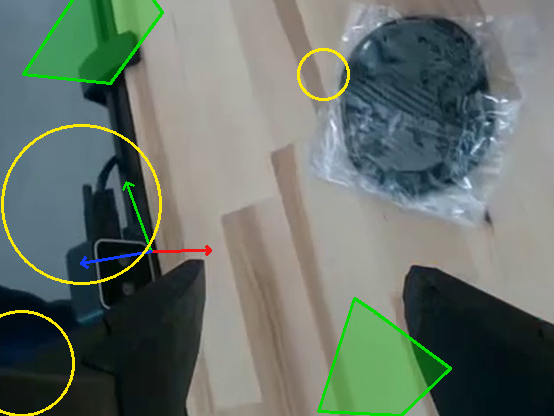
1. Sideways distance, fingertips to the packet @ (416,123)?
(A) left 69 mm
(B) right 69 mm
B
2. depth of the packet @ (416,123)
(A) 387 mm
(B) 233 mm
B
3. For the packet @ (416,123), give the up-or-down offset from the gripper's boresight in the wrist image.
up 11 mm
